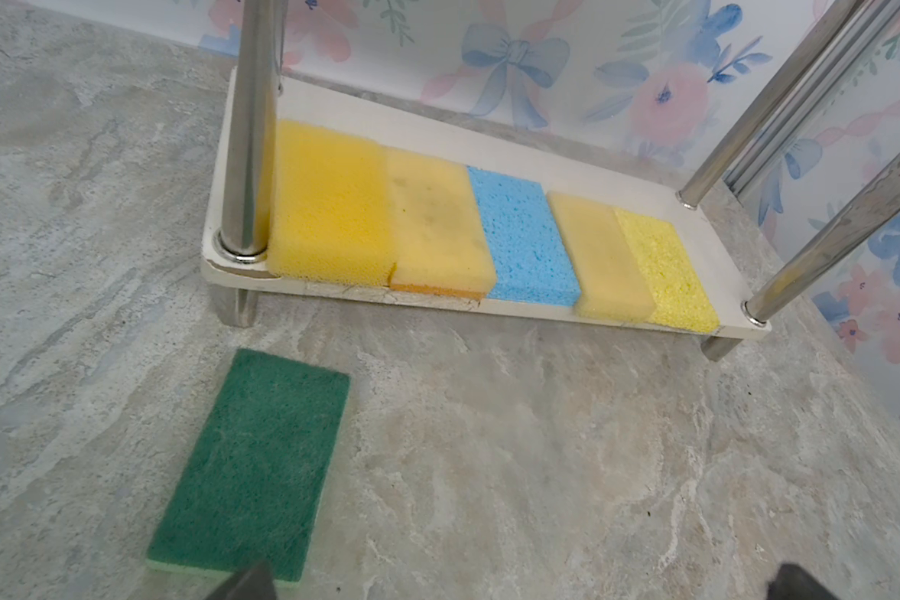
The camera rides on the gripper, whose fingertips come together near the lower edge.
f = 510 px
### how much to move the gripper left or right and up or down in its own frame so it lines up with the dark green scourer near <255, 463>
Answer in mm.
Move 141 mm to the left and 112 mm down.

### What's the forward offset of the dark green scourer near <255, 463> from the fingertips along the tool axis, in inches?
Looks like 6.0 in.

